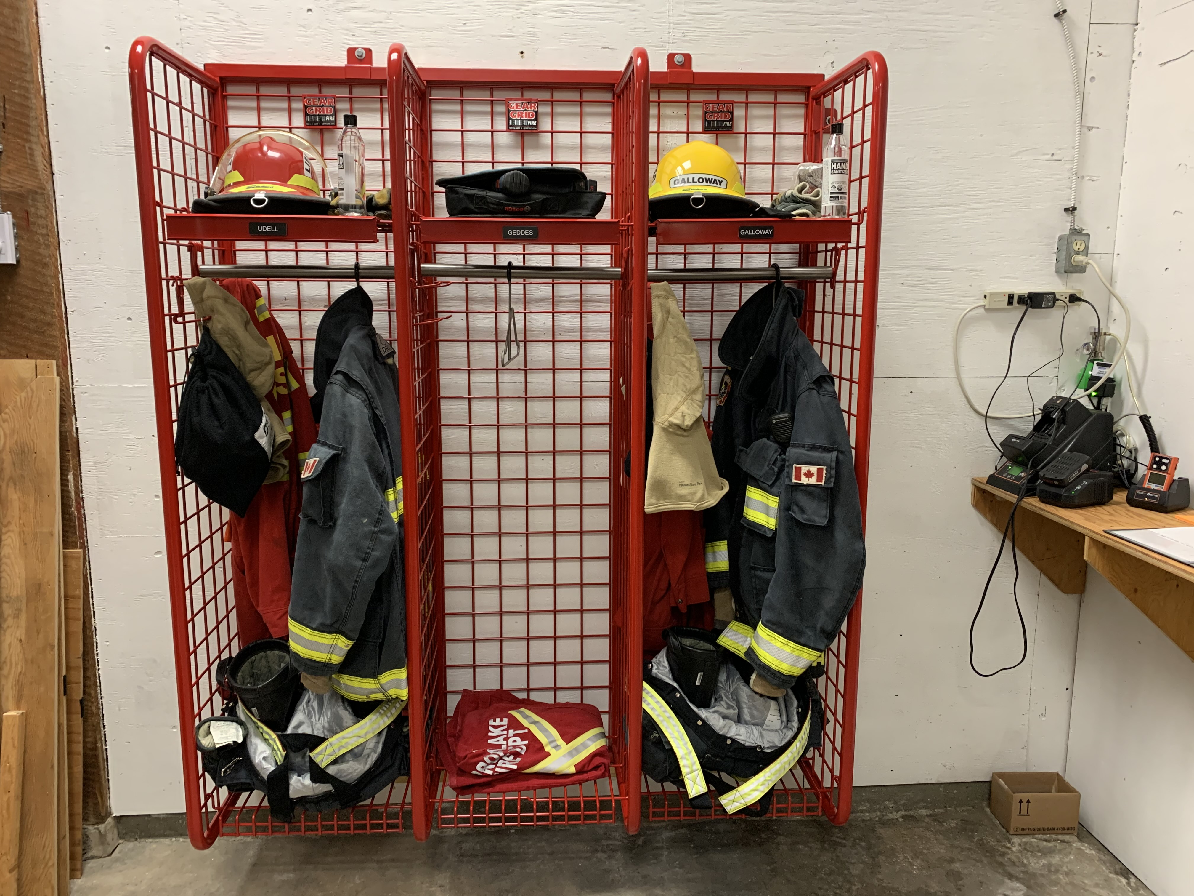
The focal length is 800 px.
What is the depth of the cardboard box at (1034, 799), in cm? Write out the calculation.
Opposite edges: (989, 803), (1079, 803)
True span ≈ 27.5 cm
Span in the image = 1079 - 989 = 90 px
Distance = focal length · true span / span in the image = 800 · 27.5 / 90 = 244.4 cm
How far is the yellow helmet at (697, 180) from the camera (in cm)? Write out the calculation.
Opposite edges: (648, 204), (759, 204)
True span ≈ 26.3 cm
Span in the image = 759 - 648 = 111 px
Distance = focal length · true span / span in the image = 800 · 26.3 / 111 = 189.5 cm
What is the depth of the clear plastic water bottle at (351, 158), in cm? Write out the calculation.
Opposite edges: (352, 113), (351, 215)
True span ≈ 23.2 cm
Span in the image = √((352 - 351)² + (215 - 113)²) = 102 px
Distance = focal length · true span / span in the image = 800 · 23.2 / 102 = 182.0 cm
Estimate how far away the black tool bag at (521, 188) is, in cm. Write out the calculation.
Opposite edges: (445, 194), (607, 194)
True span ≈ 36.3 cm
Span in the image = 607 - 445 = 162 px
Distance = focal length · true span / span in the image = 800 · 36.3 / 162 = 179.3 cm
